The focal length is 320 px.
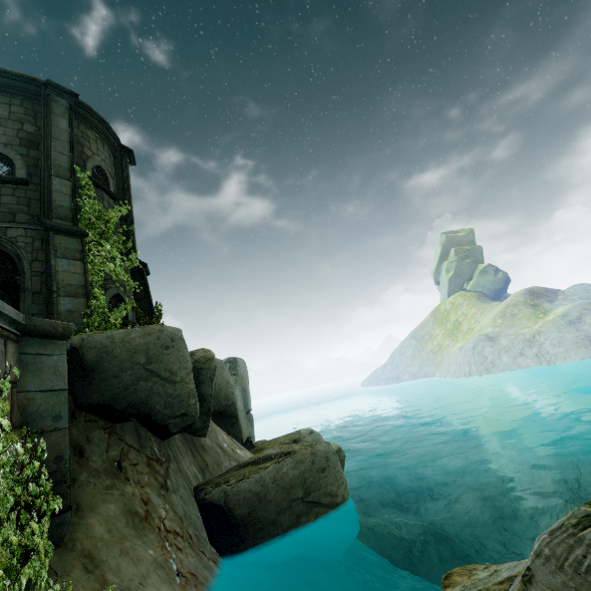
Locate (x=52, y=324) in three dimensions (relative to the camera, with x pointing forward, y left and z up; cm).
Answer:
(550, 422, -51)

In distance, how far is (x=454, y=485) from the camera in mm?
23494

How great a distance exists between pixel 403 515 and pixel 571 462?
1062cm

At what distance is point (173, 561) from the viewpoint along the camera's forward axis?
579 cm

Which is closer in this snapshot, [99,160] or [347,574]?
[347,574]

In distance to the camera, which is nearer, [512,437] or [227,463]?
[227,463]

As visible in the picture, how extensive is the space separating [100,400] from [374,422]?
1747 inches

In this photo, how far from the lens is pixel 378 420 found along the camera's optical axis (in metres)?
45.4

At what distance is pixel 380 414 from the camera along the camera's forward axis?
46294 mm

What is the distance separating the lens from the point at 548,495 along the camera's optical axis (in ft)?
60.2

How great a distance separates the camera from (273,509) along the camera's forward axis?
7.14m

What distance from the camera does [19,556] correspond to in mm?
3882

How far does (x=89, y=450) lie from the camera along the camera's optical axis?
261 inches

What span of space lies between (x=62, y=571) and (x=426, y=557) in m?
17.8

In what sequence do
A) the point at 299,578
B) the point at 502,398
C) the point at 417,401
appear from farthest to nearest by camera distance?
the point at 417,401 > the point at 502,398 > the point at 299,578

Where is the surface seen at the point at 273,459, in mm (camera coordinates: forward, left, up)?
(8122, 559, -4187)

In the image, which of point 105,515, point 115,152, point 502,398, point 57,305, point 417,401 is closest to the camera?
point 105,515

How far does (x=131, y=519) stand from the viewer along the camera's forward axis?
5946 millimetres

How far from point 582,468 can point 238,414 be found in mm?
19460

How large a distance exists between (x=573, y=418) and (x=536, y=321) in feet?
47.7

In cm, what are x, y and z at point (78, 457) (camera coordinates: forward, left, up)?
(639, 437, -327)

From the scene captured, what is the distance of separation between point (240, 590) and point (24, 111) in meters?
14.9

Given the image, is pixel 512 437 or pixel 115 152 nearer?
pixel 115 152
